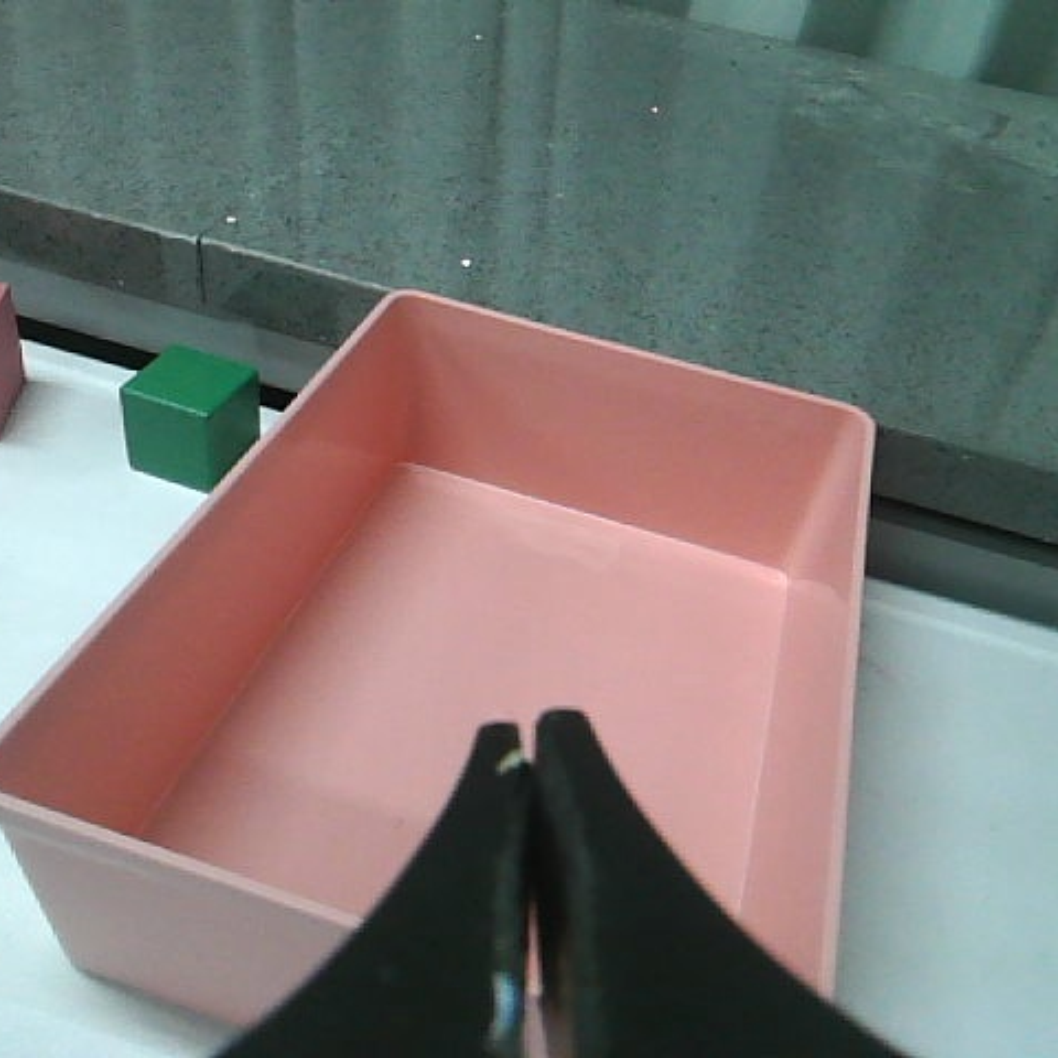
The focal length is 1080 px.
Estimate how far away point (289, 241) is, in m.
0.568
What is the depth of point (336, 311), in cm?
55.8
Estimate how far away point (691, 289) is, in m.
0.595
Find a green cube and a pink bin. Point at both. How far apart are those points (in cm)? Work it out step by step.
Green cube: pixel (190, 406), depth ≈ 52.5 cm
Pink bin: pixel (503, 519), depth ≈ 55.8 cm
Offset across the image ≈ 16.0 cm
Depth offset = 55.8 - 52.5 = 3.3 cm
Total distance = √(offset across the image² + depth offset²) = √(16.0² + 3.3²) = 16.3 cm
